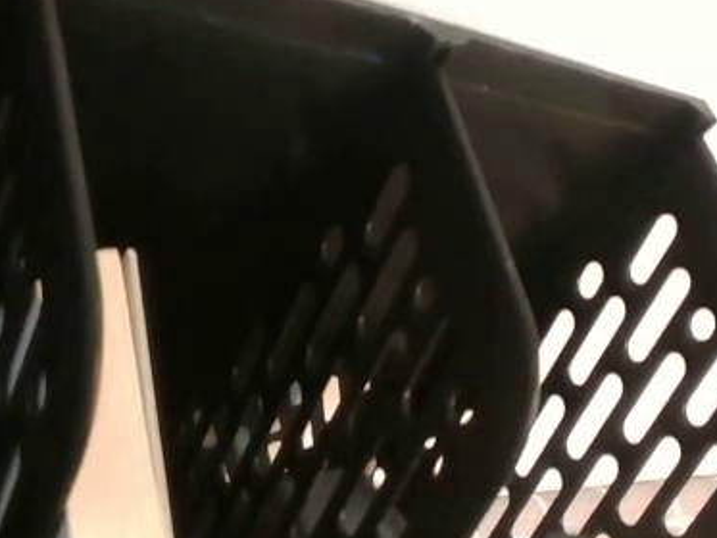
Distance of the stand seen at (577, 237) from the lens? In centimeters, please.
30.4 cm.

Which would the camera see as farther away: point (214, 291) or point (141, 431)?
I'd go with point (214, 291).

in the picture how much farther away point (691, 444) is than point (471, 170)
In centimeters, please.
The gap is 5.3 cm.

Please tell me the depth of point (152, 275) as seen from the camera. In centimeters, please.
Depth: 27.0 cm.

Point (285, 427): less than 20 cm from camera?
no

